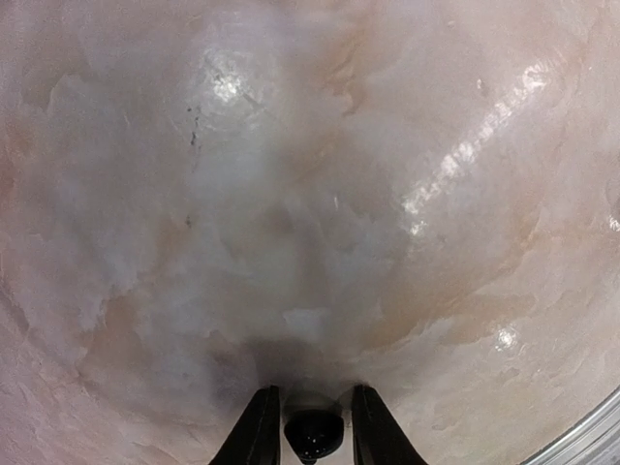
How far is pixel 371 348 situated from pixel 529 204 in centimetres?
5.4

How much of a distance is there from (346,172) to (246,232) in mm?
25

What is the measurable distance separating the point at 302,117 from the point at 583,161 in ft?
0.231

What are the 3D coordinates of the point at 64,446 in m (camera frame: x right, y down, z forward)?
(-0.126, 0.109, 0.118)

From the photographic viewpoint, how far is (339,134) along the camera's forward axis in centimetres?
6.5

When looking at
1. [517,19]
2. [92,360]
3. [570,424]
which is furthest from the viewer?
[570,424]

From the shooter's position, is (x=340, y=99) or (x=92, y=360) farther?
(x=92, y=360)

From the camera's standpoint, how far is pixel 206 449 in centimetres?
10.7

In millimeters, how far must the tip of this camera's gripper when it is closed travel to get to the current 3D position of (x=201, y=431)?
45

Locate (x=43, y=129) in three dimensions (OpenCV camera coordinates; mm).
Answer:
(-64, -25, 62)

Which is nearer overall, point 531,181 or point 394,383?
point 531,181

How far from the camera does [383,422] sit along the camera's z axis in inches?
2.87

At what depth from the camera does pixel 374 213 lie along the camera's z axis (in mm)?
71

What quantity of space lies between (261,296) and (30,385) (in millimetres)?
118

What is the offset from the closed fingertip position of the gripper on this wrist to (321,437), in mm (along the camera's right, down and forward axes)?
(2, 9, -7)

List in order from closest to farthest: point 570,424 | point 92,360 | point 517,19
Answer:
point 517,19 < point 92,360 < point 570,424

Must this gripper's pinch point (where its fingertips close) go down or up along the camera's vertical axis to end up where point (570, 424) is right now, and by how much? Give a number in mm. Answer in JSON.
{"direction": "down", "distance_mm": 41}

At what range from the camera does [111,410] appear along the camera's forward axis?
100 millimetres

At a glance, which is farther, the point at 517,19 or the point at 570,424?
the point at 570,424

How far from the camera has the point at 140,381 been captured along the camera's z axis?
9.3cm

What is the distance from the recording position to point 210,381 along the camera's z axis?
0.091 metres

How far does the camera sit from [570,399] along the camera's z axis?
0.103m

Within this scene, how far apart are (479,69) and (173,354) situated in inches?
4.07

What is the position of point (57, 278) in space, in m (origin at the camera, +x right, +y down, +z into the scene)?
(-0.072, 0.013, 0.078)

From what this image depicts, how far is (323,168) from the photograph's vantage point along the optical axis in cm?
6.7

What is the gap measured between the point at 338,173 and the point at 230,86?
0.091 ft

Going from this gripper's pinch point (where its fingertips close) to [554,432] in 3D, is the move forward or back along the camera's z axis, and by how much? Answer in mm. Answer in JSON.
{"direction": "forward", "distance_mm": 19}
